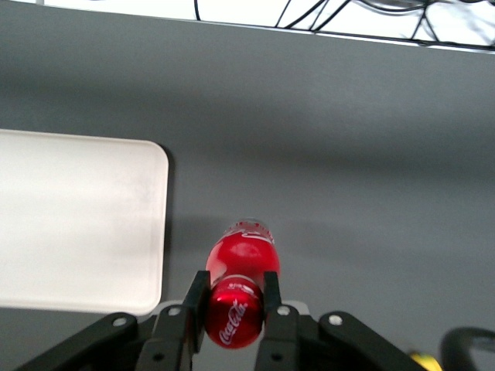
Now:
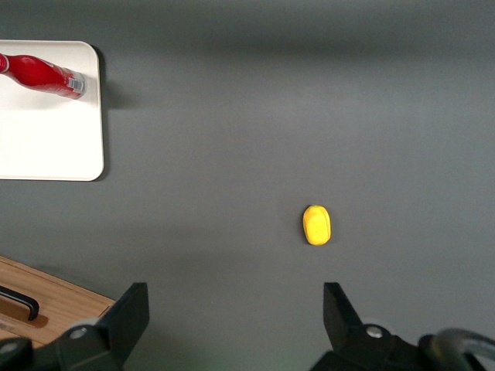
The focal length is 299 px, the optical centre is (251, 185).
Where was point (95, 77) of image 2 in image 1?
[164, 183]
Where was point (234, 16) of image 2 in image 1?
[343, 124]
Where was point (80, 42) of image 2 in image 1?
[147, 140]
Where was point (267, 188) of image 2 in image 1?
hidden
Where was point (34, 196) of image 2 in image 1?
[62, 328]
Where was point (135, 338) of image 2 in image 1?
on the gripper
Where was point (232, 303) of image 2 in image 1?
out of view
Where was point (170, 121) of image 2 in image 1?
hidden
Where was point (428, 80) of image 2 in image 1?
out of view
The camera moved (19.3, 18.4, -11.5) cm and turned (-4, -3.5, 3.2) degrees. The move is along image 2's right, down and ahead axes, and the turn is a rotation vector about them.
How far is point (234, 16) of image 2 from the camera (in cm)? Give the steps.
Match in image 1: (343, 124)
Lens distortion: small
Corrected for the turn = (343, 124) rotated by (4, 3.5, -3.2) degrees = (361, 95)
Shift in x = 361 − 234 = 127 px
Pixels from centre = 361 − 251 = 110 px
Depth = (focal length × move right − pixels from centre × move ahead) / shift = (299 × 19.3 − 110 × (-11.5)) / 127 = (5770.7 − (-1265)) / 127 = 7035.7 / 127 = 55.4 cm
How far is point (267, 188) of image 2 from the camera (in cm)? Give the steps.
Match in image 1: hidden, so can't triangulate
Depth ≈ 59.9 cm
